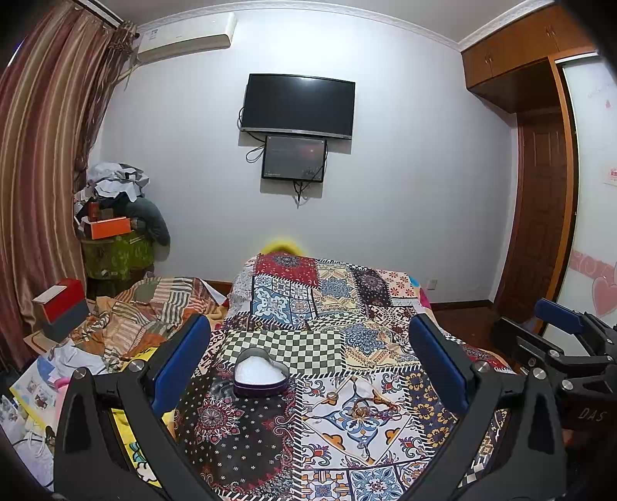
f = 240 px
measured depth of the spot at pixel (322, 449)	0.24 m
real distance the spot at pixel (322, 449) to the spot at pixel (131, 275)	1.52 m
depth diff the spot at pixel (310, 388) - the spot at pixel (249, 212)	-1.18 m
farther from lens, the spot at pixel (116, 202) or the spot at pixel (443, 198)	The spot at pixel (443, 198)
